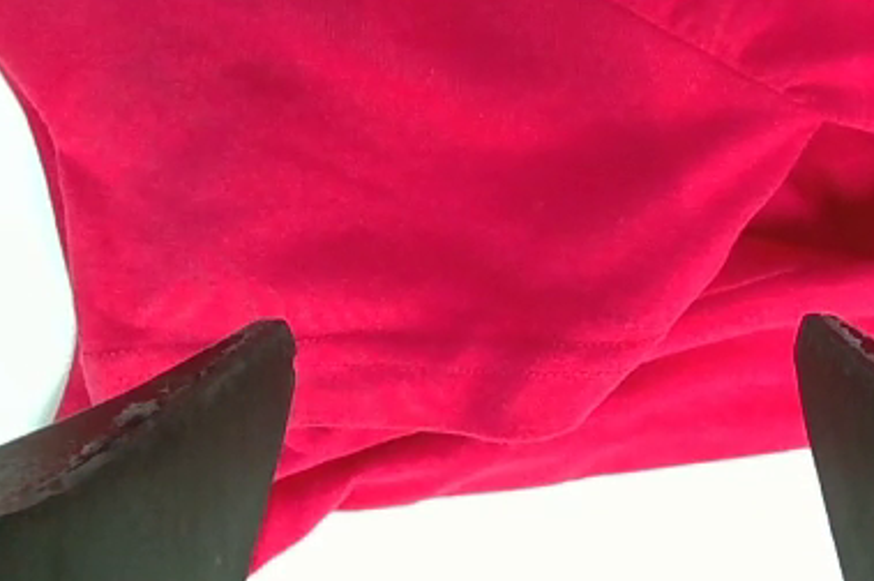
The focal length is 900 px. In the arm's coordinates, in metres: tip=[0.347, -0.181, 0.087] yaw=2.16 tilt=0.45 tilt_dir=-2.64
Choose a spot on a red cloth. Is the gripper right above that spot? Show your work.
Red cloth: pixel (552, 33)
Spot straight below the gripper: (534, 232)
Gap right in the image ≈ 0.004 m
Gap up in the image ≈ 0.040 m
Image right, in the arm's axes = (cos(yaw), sin(yaw)) = (cos(2.16), sin(2.16)) = (-0.556, 0.831)
Image up, in the arm's axes = (-sin(yaw), cos(yaw)) = (-0.831, -0.556)
Move = gap right × image right + gap up × image up = 0.004 × (-0.556, 0.831) + 0.040 × (-0.831, -0.556) = (-0.035, -0.019) m
Target = tip + move = (0.347, -0.181) + (-0.035, -0.019) = (0.312, -0.200) m
Distance to move = √((-0.035)² + (-0.019)²) = 0.040 m
Lined up (within 0.02 m)? 0.040 ≥ 0.02, so no
